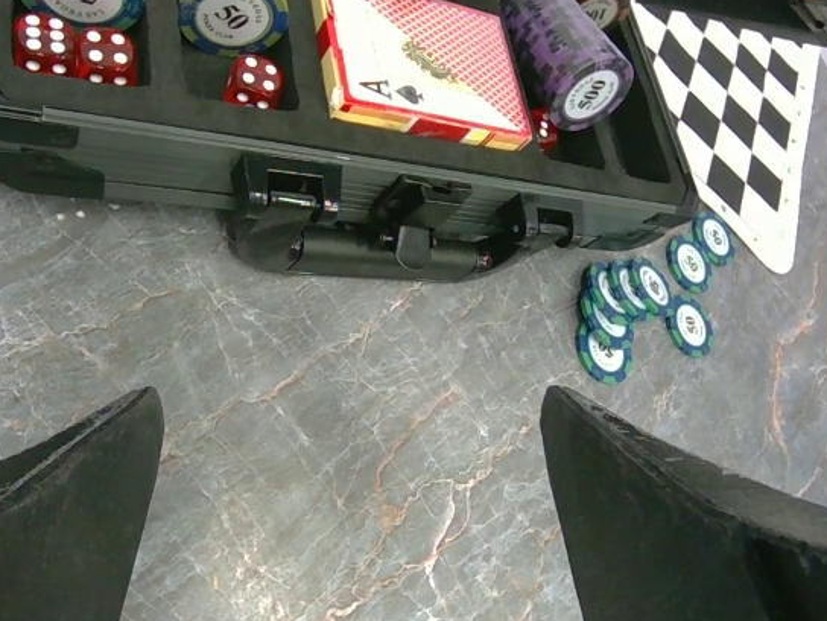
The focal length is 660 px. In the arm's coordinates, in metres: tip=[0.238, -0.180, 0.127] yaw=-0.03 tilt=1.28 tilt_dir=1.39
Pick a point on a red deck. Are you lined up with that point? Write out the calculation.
Red deck: at (420, 55)
Where the gripper would land if lowered vertically: (214, 474)
Gap right in the picture: about 0.050 m
Gap up in the picture: about 0.157 m
Picture right, in the arm's axes = (cos(yaw), sin(yaw)) = (cos(-0.03), sin(-0.03)) = (1.000, -0.030)
Picture up, in the arm's axes = (-sin(yaw), cos(yaw)) = (0.030, 1.000)
Move = gap right * picture right + gap up * picture up = 0.050 * (1.000, -0.030) + 0.157 * (0.030, 1.000) = (0.055, 0.155) m
Target = tip + move = (0.238, -0.180) + (0.055, 0.155) = (0.293, -0.025) m
Length of the move = sqrt(0.055^2 + 0.155^2) = 0.164 m
Lined up (within 0.02 m)? 0.164 >= 0.02, so no
